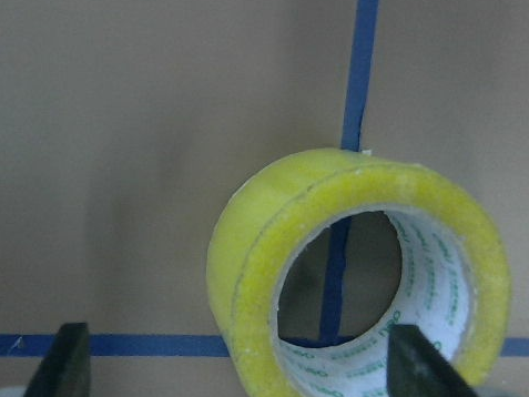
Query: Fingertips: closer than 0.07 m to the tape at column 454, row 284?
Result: No.
